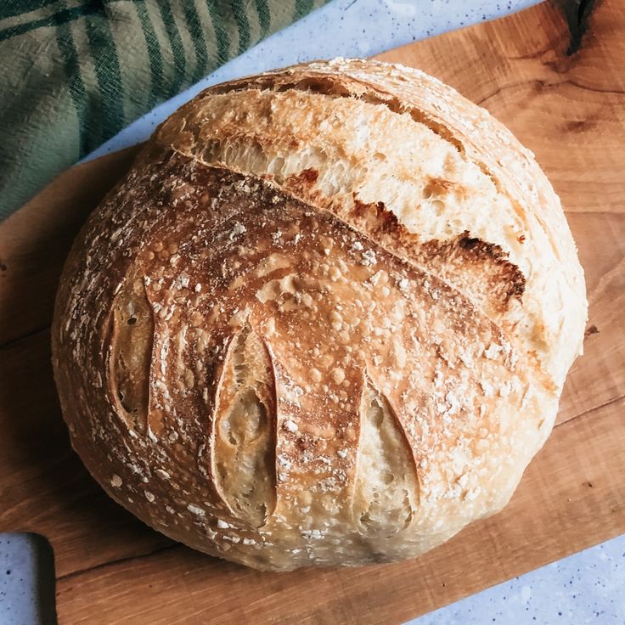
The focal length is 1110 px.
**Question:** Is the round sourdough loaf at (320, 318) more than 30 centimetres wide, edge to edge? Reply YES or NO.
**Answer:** NO

